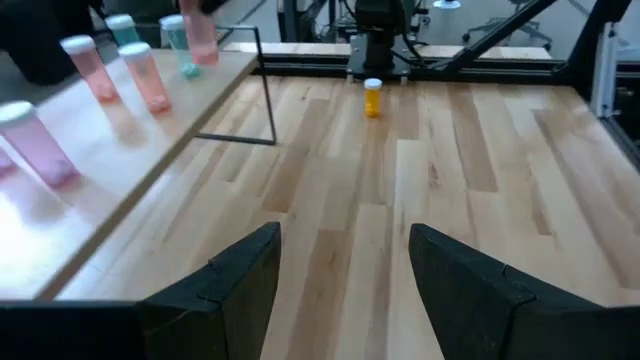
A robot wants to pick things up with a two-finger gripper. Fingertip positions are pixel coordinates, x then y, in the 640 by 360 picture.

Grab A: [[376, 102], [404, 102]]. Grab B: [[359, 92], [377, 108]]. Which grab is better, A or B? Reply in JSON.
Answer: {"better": "B", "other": "finger_hits_object"}

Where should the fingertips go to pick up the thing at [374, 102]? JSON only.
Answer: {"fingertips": [[359, 99], [385, 99]]}

